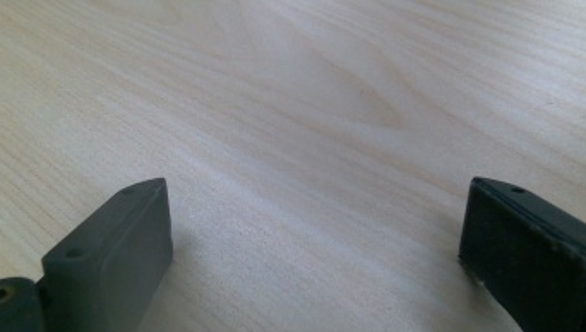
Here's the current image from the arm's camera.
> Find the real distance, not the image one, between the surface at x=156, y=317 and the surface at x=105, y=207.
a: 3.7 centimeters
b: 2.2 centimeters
a
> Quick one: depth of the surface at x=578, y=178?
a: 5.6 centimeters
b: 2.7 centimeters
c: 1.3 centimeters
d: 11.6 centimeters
d
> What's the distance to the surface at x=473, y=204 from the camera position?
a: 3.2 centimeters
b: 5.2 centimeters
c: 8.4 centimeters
c
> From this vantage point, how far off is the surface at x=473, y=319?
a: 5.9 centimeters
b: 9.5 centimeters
b
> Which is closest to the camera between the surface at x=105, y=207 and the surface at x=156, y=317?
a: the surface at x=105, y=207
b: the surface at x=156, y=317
a
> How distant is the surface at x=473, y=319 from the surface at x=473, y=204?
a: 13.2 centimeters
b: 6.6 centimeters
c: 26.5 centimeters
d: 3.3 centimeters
d
